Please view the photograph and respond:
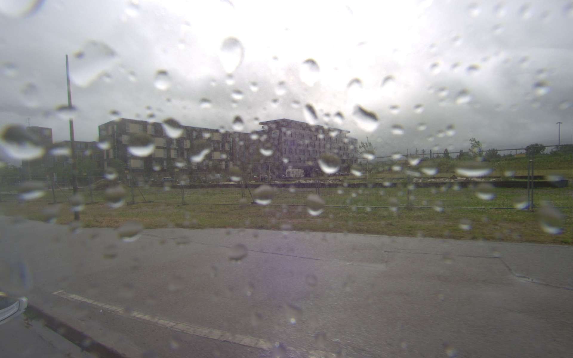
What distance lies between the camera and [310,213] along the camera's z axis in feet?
34.7

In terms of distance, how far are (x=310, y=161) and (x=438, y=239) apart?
7001 mm

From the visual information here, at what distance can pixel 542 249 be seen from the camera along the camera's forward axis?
15.9 ft

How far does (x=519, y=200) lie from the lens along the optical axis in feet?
42.3

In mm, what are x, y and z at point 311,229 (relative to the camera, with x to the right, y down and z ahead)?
(612, 1082, 7302)

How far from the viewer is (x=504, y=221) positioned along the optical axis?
301 inches

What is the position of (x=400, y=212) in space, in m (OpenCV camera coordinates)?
(3.79, 0.91, 9.81)

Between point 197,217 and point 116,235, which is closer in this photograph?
point 116,235

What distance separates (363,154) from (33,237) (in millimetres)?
34064

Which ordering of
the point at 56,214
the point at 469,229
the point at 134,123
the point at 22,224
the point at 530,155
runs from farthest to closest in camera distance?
the point at 134,123 → the point at 56,214 → the point at 22,224 → the point at 530,155 → the point at 469,229

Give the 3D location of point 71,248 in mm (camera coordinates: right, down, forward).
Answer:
(-4706, 1345, 6403)

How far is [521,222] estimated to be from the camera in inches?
285

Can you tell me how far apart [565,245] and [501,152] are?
17.3ft

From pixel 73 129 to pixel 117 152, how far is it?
7593 centimetres

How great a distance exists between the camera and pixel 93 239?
7190 millimetres

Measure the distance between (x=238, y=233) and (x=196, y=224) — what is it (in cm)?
176

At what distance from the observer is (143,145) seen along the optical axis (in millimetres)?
78266

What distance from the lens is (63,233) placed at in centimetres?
796

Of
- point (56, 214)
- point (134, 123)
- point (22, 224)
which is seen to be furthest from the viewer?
point (134, 123)

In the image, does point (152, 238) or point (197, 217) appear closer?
point (152, 238)

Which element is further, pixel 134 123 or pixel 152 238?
pixel 134 123

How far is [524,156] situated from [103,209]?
56.8ft

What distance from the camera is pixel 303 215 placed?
10198 mm
